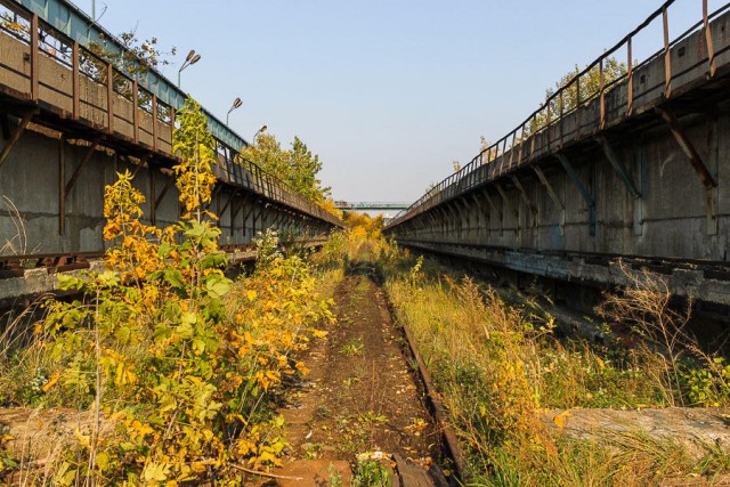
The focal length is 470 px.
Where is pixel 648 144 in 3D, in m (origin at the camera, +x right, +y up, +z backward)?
(4.78, 1.67, -7.95)

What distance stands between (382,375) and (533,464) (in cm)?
388

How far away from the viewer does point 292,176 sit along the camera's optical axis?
5175 cm

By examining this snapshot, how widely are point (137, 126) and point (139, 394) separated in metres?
7.98

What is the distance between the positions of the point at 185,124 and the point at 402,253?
3939 cm

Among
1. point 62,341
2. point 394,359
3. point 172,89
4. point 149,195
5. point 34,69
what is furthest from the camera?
point 172,89

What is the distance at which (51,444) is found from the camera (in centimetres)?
344

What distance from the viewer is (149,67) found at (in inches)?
996

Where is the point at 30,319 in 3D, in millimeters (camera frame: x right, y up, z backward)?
(-4448, -1015, -6270)

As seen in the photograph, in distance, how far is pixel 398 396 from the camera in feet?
21.1

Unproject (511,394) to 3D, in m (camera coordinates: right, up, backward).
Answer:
(1.29, -1.32, -4.15)

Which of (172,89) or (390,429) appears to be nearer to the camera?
(390,429)

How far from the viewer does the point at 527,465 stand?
3.59 meters

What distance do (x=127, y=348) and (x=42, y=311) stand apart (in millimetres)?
1553

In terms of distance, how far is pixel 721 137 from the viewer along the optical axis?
20.6 ft

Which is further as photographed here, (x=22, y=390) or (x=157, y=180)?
(x=157, y=180)

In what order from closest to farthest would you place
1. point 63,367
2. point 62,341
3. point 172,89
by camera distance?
point 62,341
point 63,367
point 172,89

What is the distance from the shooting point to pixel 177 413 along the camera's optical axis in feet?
10.2

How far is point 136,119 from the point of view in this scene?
980 centimetres

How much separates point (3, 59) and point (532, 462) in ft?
27.9

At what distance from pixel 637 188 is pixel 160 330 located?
8163 millimetres

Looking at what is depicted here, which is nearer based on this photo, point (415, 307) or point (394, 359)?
point (394, 359)

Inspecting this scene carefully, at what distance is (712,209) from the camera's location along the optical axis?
20.9 feet
